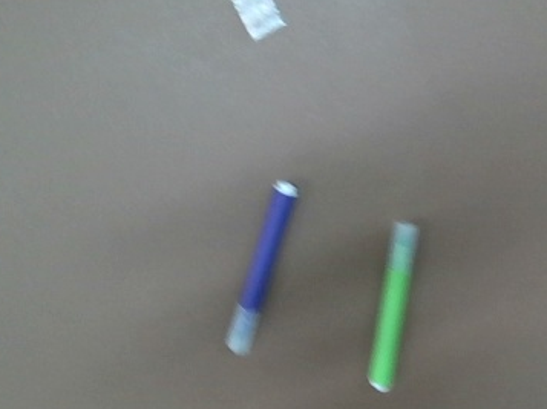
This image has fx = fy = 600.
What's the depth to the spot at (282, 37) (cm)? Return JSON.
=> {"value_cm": 40.0}
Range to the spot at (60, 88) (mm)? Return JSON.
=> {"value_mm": 418}
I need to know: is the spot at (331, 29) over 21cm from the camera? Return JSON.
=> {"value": true}
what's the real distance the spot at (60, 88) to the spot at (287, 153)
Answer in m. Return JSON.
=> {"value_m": 0.156}
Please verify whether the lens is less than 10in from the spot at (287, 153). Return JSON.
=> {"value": false}
